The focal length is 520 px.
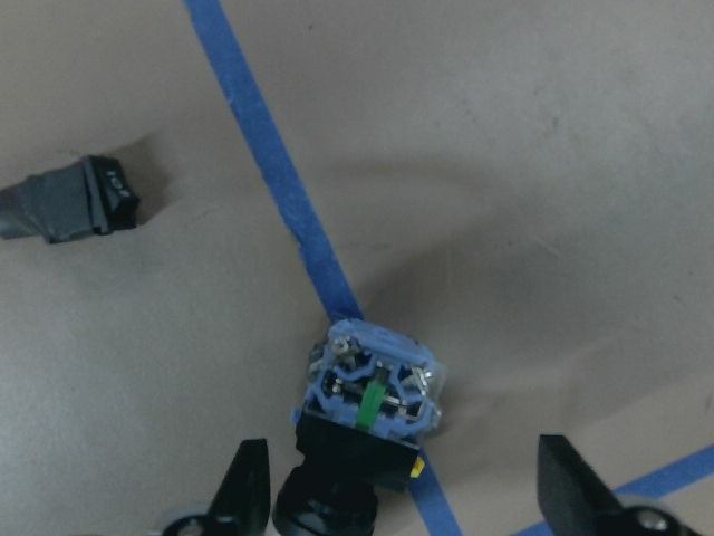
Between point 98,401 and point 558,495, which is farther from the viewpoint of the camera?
point 98,401

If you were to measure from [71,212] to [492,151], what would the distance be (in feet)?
0.405

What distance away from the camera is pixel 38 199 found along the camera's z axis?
0.473 feet

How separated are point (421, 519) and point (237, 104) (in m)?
0.145

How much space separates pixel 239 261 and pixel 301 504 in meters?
0.072

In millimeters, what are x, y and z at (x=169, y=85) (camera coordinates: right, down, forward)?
(-57, -55, 154)

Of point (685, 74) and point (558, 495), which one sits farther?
point (685, 74)

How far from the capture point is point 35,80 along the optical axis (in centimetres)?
15.2

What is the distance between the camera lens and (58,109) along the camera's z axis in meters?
0.154

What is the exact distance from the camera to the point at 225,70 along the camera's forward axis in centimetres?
15.4

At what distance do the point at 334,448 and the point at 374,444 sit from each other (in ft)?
0.035

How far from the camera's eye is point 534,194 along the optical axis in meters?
0.161

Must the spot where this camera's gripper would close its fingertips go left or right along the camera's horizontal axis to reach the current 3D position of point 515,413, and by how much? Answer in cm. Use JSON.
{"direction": "right", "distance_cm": 3.8}

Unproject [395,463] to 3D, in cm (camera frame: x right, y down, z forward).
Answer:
(0.9, 5.1, 13.7)

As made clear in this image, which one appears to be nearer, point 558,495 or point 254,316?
point 558,495

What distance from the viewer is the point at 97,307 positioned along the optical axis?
160mm

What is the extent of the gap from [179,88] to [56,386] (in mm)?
100

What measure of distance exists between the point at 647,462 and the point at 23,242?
0.212 m

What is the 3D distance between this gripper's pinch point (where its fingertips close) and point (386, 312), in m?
0.044

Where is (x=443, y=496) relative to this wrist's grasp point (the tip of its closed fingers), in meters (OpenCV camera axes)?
(0.015, 0.017, 0.011)

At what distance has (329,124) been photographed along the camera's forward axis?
15.7cm

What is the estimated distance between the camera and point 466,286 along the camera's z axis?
163 mm

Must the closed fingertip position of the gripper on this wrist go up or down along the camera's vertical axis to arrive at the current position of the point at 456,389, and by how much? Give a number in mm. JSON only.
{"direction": "up", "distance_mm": 19}

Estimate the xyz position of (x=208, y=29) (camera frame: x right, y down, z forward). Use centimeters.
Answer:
(-4.5, -7.1, 15.2)

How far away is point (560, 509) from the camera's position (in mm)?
132
